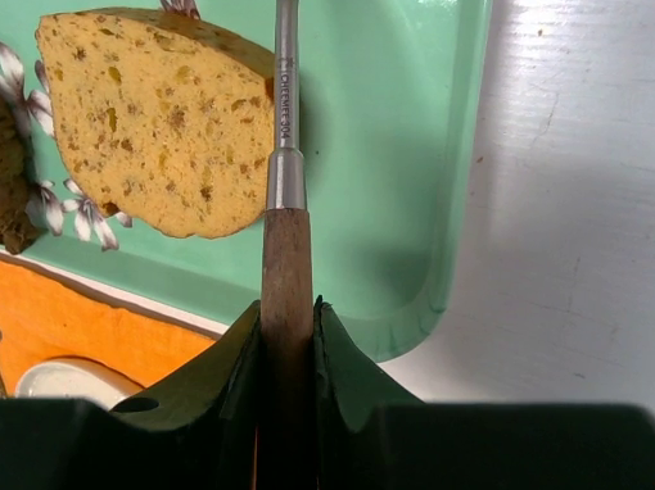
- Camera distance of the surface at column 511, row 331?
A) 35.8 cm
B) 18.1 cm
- B) 18.1 cm
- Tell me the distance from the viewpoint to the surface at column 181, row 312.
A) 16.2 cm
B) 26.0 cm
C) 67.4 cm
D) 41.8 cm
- B) 26.0 cm
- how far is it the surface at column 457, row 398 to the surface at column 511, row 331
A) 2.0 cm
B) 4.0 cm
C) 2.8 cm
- B) 4.0 cm
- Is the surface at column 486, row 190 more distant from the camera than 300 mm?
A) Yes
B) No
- B) No
